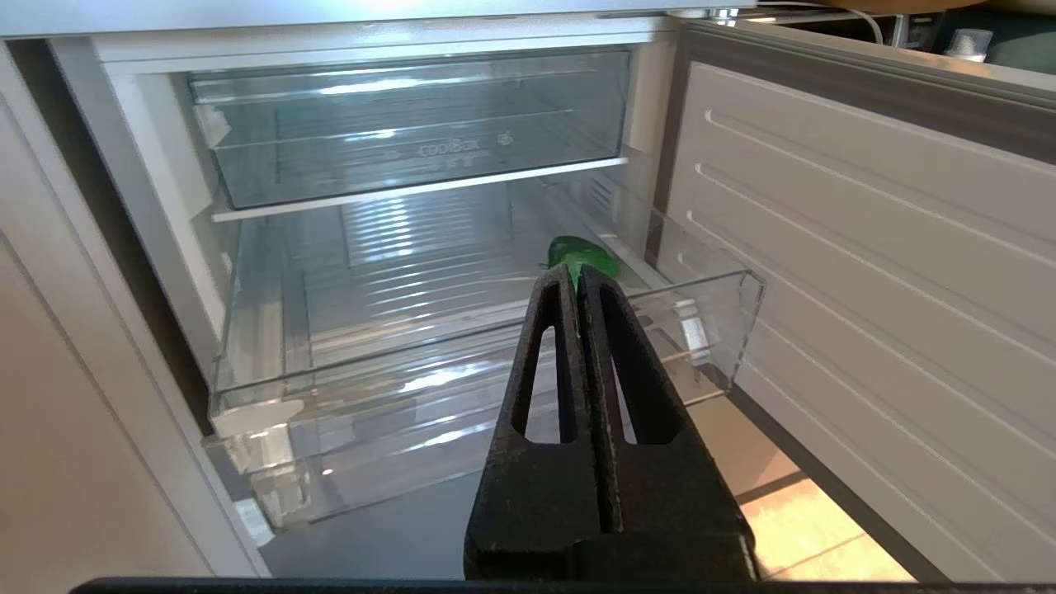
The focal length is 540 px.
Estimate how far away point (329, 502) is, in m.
0.41
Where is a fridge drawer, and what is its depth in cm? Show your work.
Location: (335, 129)
Opposite edges: (206, 141), (622, 113)
Size in the image = √((622 − 206)² + (141 − 113)²) = 417 px
Actual size ≈ 43.3 cm
Distance = focal length × actual size / size in the image = 540 × 43.3 / 417 = 56.1 cm
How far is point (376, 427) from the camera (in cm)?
39.3
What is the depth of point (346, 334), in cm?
62.5
